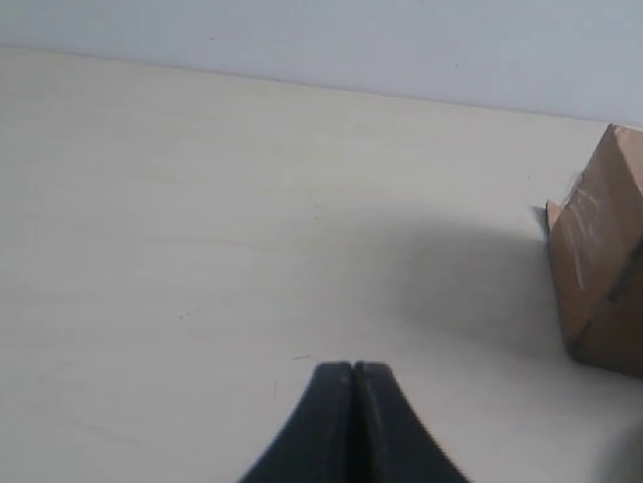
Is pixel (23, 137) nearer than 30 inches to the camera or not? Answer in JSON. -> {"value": true}
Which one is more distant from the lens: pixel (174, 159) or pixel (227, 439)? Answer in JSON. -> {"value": "pixel (174, 159)"}
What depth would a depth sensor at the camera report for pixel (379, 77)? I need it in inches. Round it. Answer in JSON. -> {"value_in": 27}
